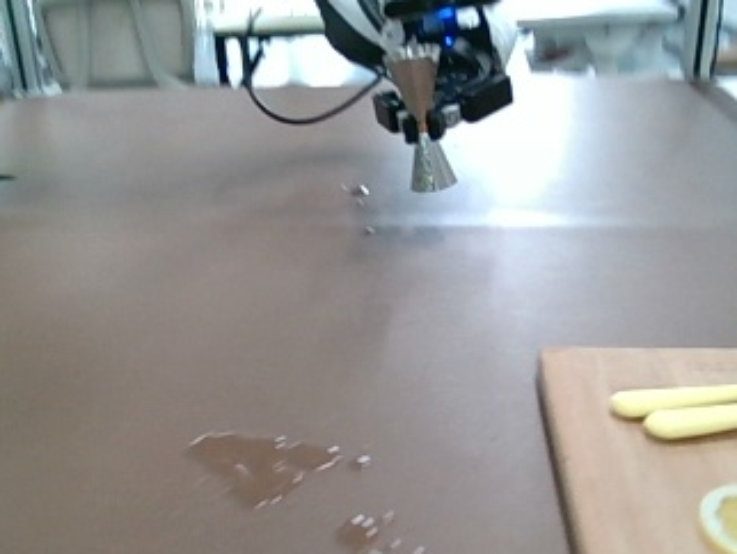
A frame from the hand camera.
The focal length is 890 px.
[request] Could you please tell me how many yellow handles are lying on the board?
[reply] Two yellow handles.
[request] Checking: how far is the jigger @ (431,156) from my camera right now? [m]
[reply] around 0.823 m
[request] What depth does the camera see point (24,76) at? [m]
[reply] around 1.605 m
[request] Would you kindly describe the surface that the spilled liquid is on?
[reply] The liquid is on a smooth, brownish tabletop.
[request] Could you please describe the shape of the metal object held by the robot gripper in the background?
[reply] It is shaped like an hourglass, with two cones joined at their narrow ends.
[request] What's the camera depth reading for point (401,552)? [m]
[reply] around 0.406 m
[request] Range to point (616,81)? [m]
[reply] around 1.500 m
